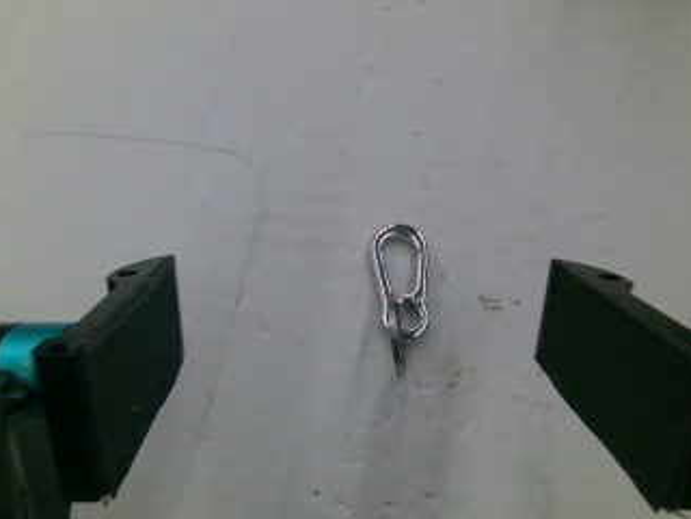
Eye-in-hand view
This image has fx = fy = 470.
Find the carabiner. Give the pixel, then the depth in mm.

(400, 293), 190 mm

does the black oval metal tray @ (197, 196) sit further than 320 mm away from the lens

No black oval metal tray in view, so I can't say.

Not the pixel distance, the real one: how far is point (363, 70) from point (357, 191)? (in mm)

The distance is about 69 mm.

